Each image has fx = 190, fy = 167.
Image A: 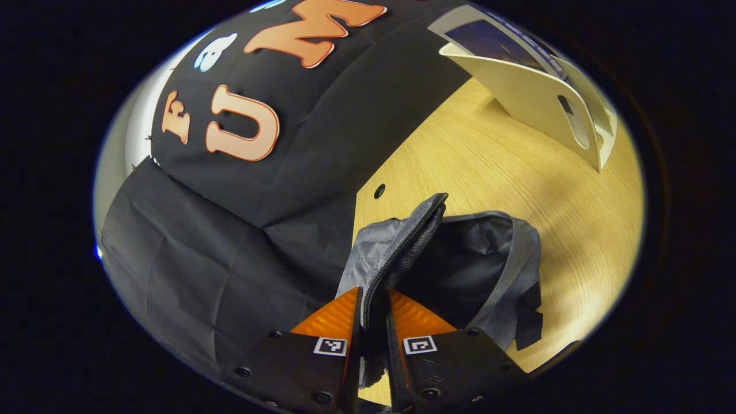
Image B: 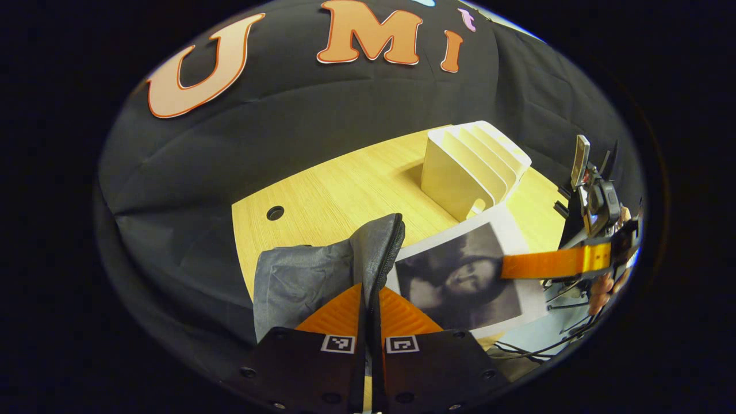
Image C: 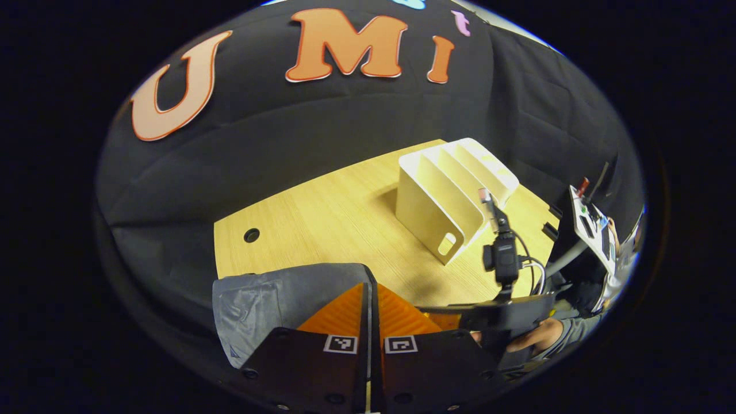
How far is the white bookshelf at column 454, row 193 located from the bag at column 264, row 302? Around 49.3 cm
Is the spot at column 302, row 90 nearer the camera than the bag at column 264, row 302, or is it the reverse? The bag at column 264, row 302
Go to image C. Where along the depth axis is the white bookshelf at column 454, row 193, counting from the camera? Around 37.6 cm
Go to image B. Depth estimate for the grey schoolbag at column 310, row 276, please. Around 32.4 cm
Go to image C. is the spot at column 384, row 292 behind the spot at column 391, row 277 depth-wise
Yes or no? No
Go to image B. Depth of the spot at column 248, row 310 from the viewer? Around 51.3 cm
